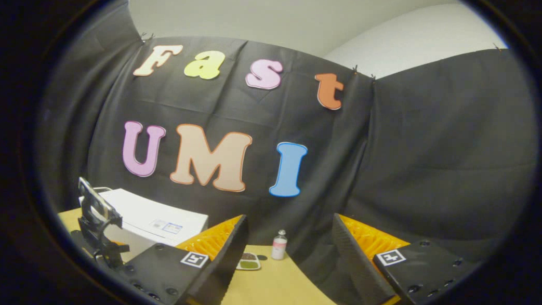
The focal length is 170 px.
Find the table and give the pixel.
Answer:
[279,293]

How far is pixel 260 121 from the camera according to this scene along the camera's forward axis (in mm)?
839

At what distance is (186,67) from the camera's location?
770 mm

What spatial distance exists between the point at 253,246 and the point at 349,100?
1165 mm

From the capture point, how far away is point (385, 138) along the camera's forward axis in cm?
79.5

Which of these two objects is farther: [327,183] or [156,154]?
[327,183]

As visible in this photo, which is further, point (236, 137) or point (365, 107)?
point (365, 107)

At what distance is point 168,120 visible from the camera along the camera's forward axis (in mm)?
741

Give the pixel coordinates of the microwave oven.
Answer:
(149, 221)

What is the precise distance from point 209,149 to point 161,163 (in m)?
0.286

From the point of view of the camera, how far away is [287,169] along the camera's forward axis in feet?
2.806

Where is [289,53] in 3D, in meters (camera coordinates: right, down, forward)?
(0.101, -0.744, 0.925)

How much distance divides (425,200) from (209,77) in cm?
129.5

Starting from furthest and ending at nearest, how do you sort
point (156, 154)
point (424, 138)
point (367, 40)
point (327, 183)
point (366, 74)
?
point (367, 40) → point (366, 74) → point (327, 183) → point (156, 154) → point (424, 138)

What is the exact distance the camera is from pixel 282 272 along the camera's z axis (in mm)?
569

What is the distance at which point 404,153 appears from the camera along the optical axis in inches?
25.64

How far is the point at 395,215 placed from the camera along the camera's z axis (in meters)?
0.580

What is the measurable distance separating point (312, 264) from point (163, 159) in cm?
115.3

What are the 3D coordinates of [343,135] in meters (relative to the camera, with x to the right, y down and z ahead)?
(0.427, -0.113, 0.911)

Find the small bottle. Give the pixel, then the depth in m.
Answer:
[279,244], 0.665 m
